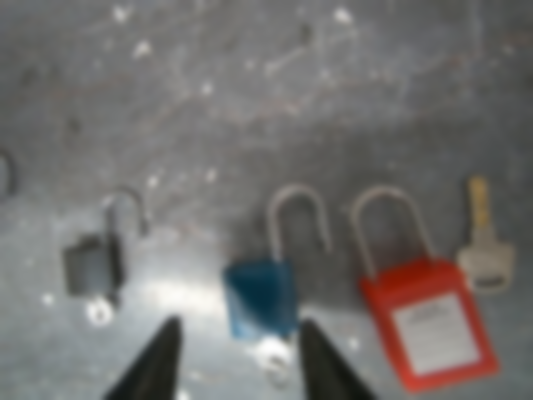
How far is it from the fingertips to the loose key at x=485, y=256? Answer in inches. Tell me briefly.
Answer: Approximately 4.9 inches.
